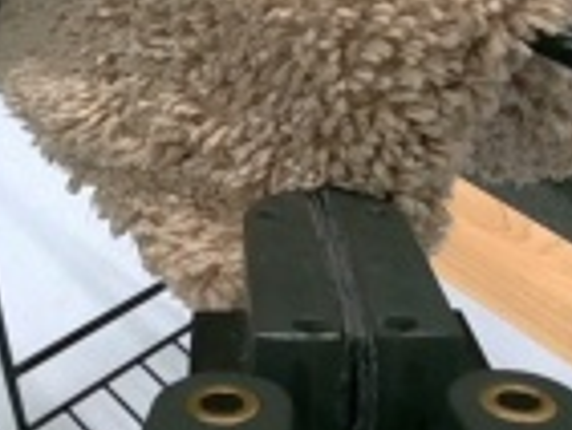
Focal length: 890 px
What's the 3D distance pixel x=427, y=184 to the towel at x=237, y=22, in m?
0.035
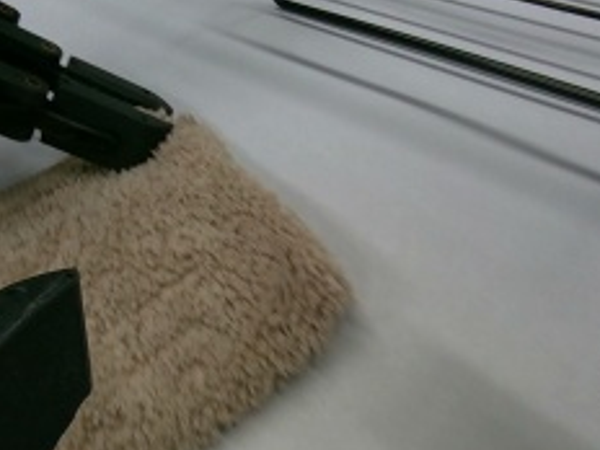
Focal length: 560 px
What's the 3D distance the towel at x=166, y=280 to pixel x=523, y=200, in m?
0.109
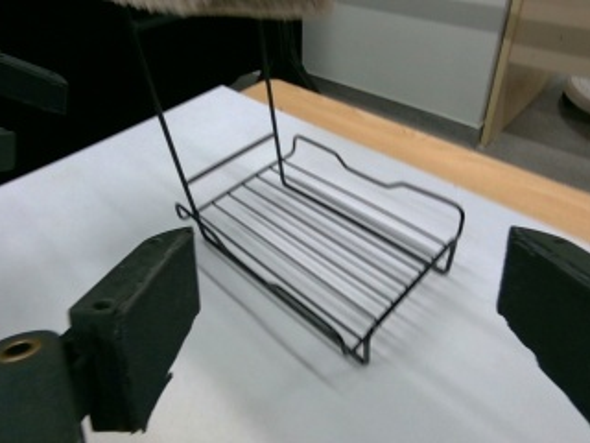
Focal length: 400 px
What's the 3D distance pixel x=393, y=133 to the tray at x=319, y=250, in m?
0.242
